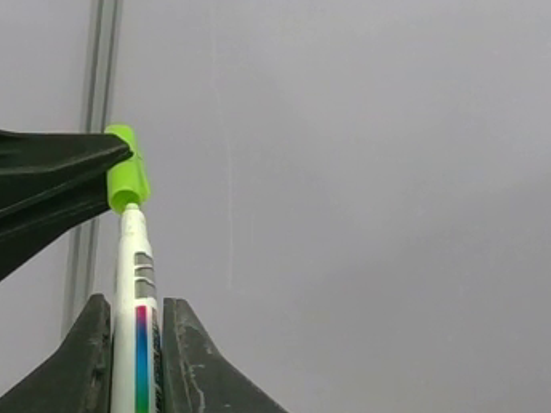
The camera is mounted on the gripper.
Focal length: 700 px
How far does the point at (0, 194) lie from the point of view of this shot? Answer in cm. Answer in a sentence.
The point at (0, 194) appears at a camera distance of 20.2 cm.
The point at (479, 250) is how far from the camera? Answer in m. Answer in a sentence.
From the viewpoint of this photo, the point at (479, 250) is 0.774 m away.
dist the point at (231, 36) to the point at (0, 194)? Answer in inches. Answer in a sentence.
distance from the point at (231, 36) to the point at (0, 194) is roughly 27.2 in
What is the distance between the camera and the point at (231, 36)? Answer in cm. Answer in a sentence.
Relative to the camera, the point at (231, 36) sits at a depth of 86.2 cm.
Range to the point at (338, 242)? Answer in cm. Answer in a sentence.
The z-distance from the camera to the point at (338, 242) is 83.4 cm.
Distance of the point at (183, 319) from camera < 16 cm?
yes
